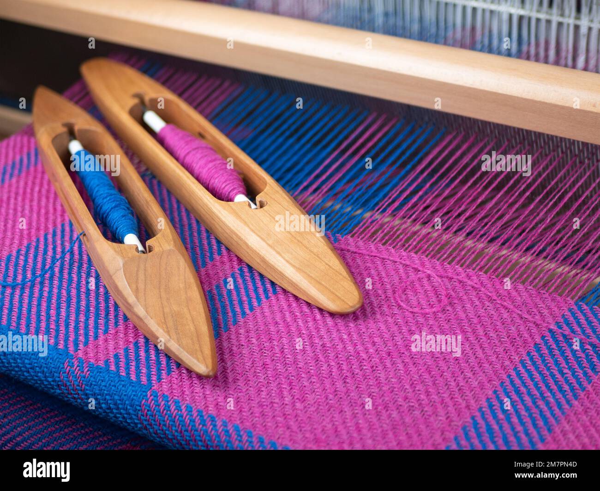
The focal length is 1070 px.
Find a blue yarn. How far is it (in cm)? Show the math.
Location: (106, 199)
Edges: (77, 152), (136, 235)
Span in pixels = sqrt((136 - 77)**2 + (235 - 152)**2) = 102 px
True span ~ 7.5 cm
Distance = focal length * true span / span in pixels = 1070 * 7.5 / 102 = 78.7 cm
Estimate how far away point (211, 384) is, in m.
0.69
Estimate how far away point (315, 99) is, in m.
0.96
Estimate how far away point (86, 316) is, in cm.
74.3
